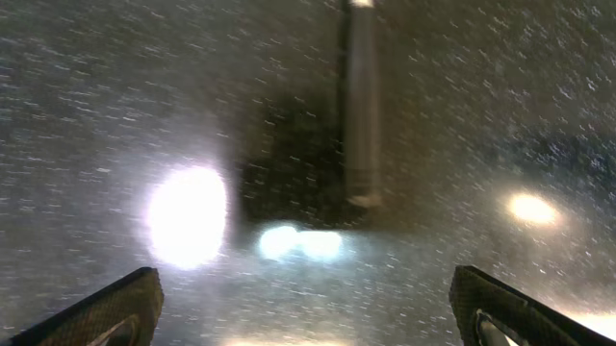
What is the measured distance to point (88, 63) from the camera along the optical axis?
0.150m

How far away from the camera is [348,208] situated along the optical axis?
164 mm

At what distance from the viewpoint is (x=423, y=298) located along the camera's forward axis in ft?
0.567

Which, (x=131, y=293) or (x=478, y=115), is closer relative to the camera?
(x=131, y=293)

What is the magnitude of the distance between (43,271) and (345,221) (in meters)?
0.160

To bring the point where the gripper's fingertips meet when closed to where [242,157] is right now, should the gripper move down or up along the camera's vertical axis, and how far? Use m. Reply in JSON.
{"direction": "up", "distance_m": 0.040}

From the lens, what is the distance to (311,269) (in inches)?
6.62

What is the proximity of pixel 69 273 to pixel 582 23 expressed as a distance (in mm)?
291

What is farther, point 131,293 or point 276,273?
point 276,273

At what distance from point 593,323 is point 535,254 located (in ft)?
0.179

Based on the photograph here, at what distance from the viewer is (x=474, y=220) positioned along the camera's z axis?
167 millimetres

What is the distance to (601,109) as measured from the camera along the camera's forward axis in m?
0.162

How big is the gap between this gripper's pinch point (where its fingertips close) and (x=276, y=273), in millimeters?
73

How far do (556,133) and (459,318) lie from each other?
0.127 meters

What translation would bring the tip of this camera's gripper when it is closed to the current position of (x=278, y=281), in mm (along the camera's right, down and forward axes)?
(-15, 26, 69)

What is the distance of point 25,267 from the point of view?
0.534 feet

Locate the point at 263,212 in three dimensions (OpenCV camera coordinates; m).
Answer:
(-0.022, 0.019, 0.163)

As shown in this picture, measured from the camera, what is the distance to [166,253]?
164mm

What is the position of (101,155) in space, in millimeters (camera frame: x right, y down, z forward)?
(-102, -10, 156)

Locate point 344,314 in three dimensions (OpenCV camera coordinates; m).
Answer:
(0.021, 0.076, 0.173)

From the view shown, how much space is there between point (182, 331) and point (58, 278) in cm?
7.0

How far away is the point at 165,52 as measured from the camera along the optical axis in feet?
0.493

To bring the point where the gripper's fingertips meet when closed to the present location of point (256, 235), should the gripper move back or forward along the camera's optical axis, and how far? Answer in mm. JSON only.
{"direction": "forward", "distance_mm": 65}

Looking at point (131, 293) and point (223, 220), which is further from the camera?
point (223, 220)

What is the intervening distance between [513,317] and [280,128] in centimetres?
11.9
